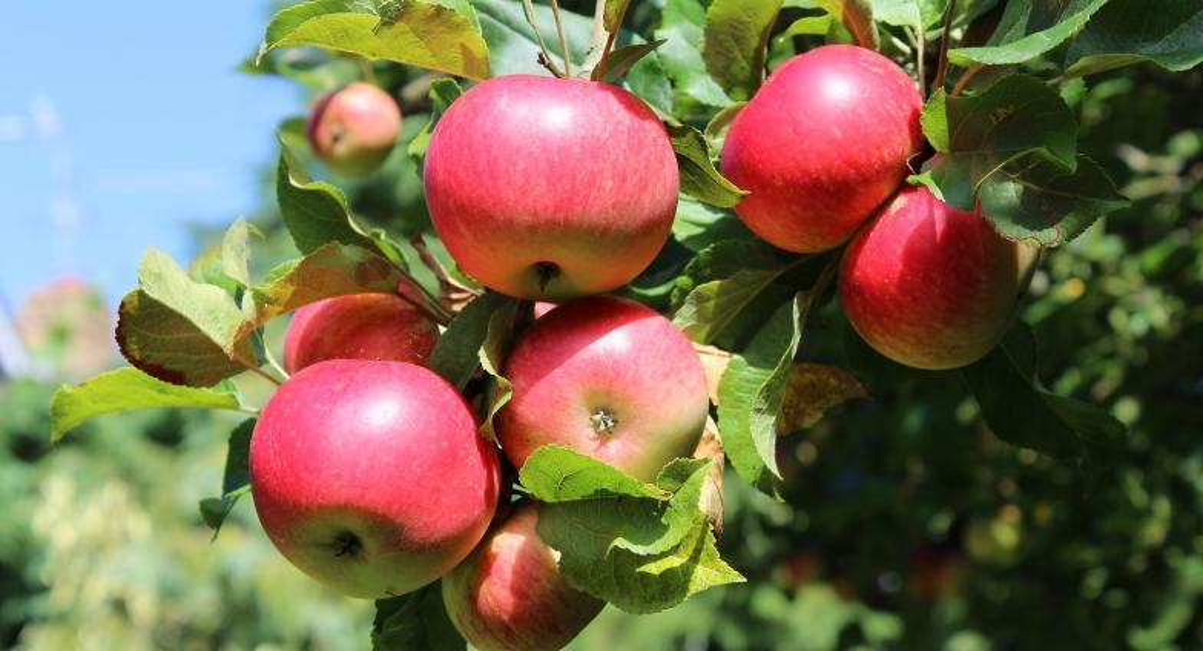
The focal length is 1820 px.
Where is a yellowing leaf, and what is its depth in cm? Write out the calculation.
Pixel: (815, 395)
Opposite edges: (777, 419), (850, 373)
Size in the image = sqrt((850 - 777)**2 + (419 - 373)**2) = 86 px
Actual size ~ 3.0 cm
Depth = focal length * actual size / size in the image = 1820 * 3.0 / 86 = 63.5 cm
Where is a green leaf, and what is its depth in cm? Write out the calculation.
Pixel: (626, 528)
Opposite edges: (520, 473), (741, 579)
Size in the image = sqrt((741 - 520)**2 + (579 - 473)**2) = 245 px
Actual size ~ 6.9 cm
Depth = focal length * actual size / size in the image = 1820 * 6.9 / 245 = 51.3 cm
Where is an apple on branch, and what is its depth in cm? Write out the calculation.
Pixel: (370, 476)
Opposite edges: (260, 415), (481, 535)
Size in the image = sqrt((481 - 260)**2 + (535 - 415)**2) = 251 px
Actual size ~ 7.3 cm
Depth = focal length * actual size / size in the image = 1820 * 7.3 / 251 = 52.9 cm
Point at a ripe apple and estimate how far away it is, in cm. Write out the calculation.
Pixel: (551, 186)
Opposite edges: (425, 168), (674, 204)
Size in the image = sqrt((674 - 425)**2 + (204 - 168)**2) = 252 px
Actual size ~ 7.3 cm
Depth = focal length * actual size / size in the image = 1820 * 7.3 / 252 = 52.7 cm
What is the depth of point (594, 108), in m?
0.53
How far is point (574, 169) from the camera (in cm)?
52.3
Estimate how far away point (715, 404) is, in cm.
57.7
